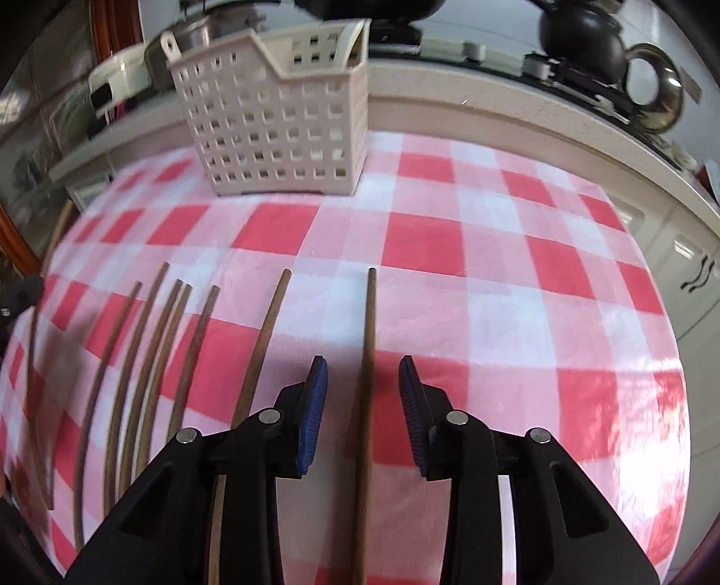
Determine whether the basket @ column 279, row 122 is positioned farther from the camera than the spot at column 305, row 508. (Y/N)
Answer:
Y
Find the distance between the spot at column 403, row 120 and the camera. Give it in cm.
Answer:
About 28 cm.
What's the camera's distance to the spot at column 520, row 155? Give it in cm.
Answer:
Approximately 28 cm.
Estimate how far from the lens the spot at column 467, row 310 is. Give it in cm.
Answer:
About 15 cm.
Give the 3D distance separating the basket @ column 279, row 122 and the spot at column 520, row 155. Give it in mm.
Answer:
About 294 mm apart.
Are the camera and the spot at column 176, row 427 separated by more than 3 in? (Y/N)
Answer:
Y
